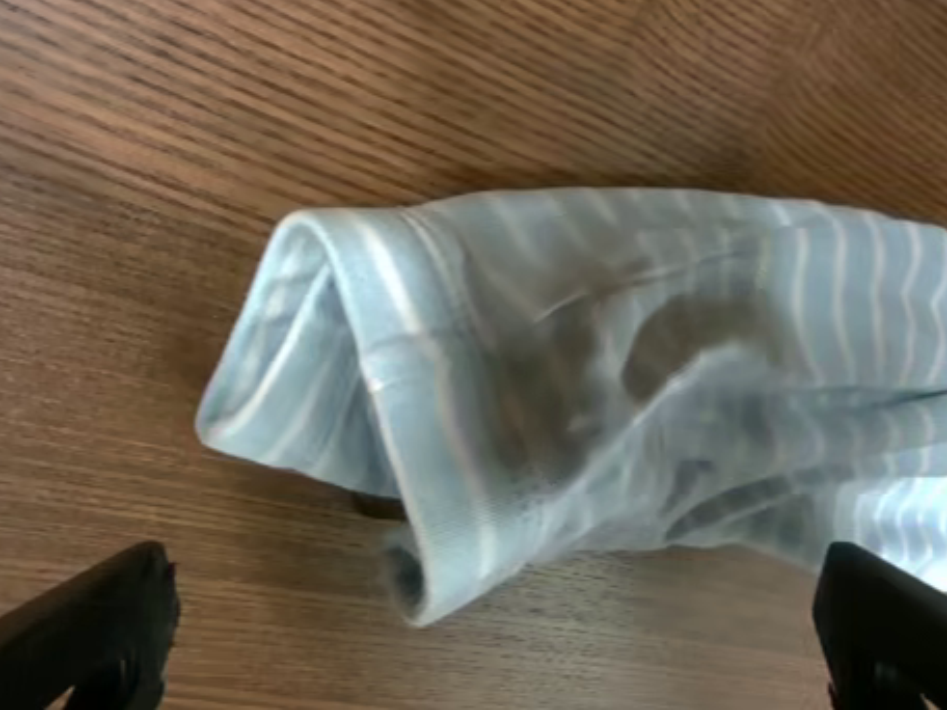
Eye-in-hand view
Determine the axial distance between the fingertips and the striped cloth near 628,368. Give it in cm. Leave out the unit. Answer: 6.1
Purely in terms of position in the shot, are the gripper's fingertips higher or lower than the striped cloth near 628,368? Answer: Lower.
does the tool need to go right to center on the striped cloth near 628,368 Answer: Yes.
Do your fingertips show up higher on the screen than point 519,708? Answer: Yes.
